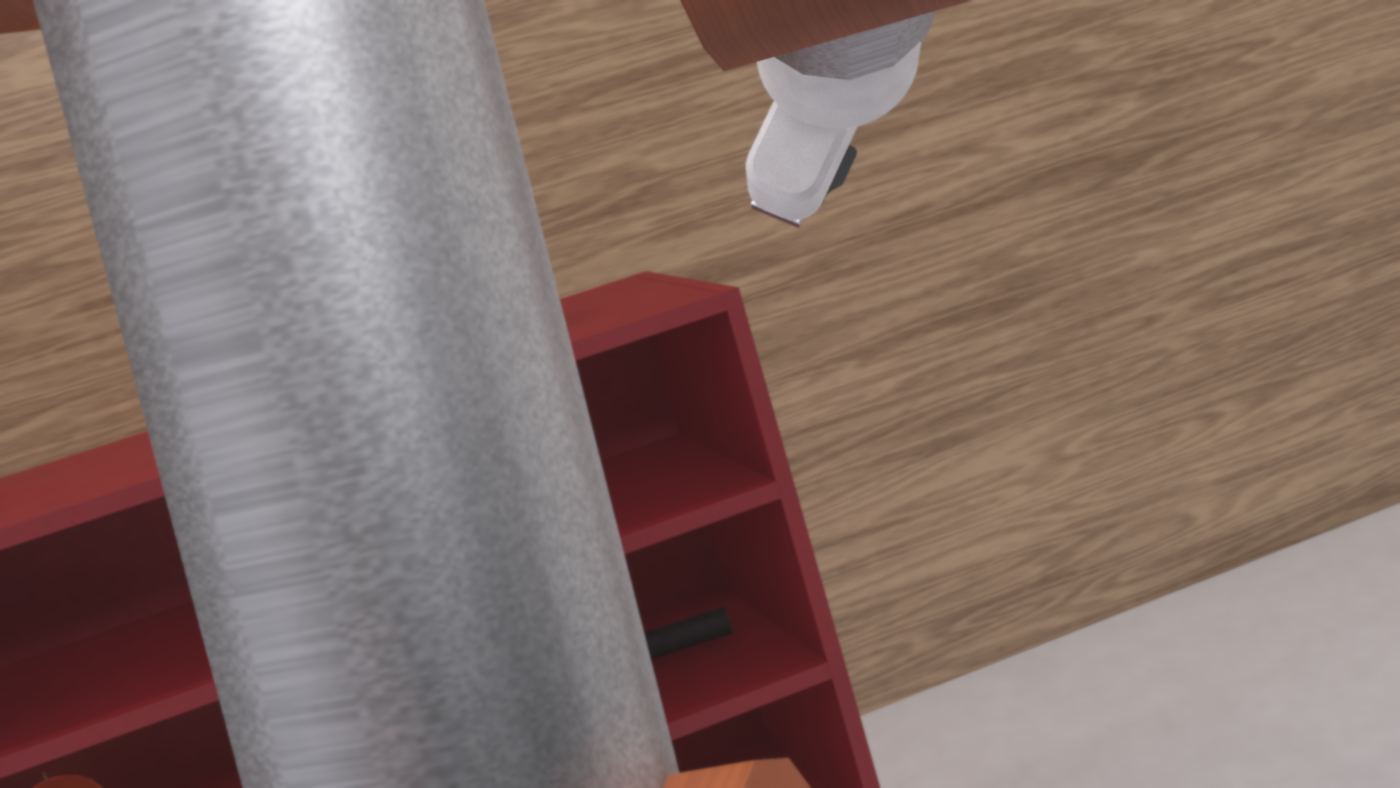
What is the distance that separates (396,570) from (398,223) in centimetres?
5.1

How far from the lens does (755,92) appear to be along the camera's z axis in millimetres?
2437

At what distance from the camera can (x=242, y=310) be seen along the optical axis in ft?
0.846

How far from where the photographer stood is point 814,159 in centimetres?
65.5

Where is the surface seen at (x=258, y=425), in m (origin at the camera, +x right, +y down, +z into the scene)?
(-0.065, 0.005, 0.260)

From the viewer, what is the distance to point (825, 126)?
2.142ft

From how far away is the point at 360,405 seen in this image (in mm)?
259

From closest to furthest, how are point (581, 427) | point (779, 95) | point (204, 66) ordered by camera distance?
point (204, 66) < point (581, 427) < point (779, 95)

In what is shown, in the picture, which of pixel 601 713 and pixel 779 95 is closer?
pixel 601 713

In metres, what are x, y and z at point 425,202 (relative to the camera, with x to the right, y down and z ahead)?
(-0.041, -0.029, 0.264)

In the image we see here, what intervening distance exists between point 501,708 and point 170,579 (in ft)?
4.563

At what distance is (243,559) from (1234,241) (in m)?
2.575

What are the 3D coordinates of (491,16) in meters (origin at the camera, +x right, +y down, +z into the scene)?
(-0.276, -0.499, 2.327)

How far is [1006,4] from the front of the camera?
2.526 m

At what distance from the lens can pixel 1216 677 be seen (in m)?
2.370

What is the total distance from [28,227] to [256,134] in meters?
2.097

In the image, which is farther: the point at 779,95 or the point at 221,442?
the point at 779,95

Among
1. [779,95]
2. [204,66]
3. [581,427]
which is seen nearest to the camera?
[204,66]

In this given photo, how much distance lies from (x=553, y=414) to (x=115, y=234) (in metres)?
0.072

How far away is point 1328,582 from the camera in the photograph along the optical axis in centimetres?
257.6

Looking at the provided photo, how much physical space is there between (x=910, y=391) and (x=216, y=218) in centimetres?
232.4

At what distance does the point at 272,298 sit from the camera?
25.7 centimetres

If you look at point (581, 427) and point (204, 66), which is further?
point (581, 427)
